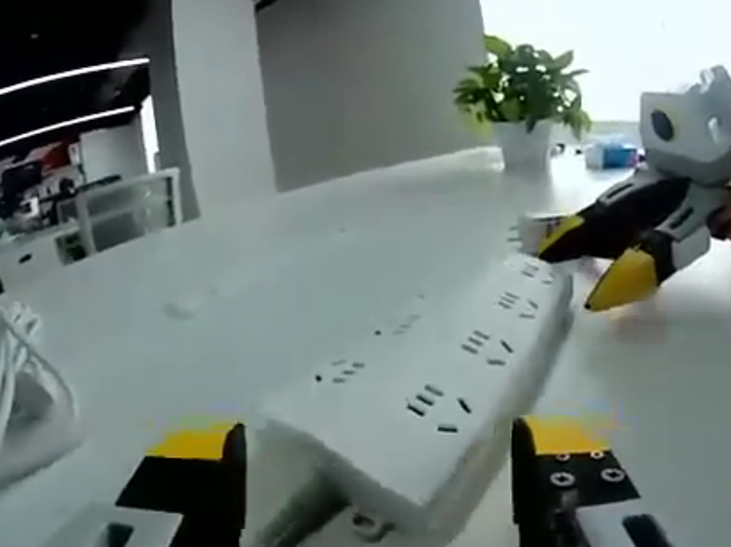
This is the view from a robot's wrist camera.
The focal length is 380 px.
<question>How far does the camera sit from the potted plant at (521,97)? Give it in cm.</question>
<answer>79.9</answer>
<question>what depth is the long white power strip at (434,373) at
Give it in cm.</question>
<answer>15.1</answer>
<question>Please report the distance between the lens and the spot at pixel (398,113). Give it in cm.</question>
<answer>262.6</answer>
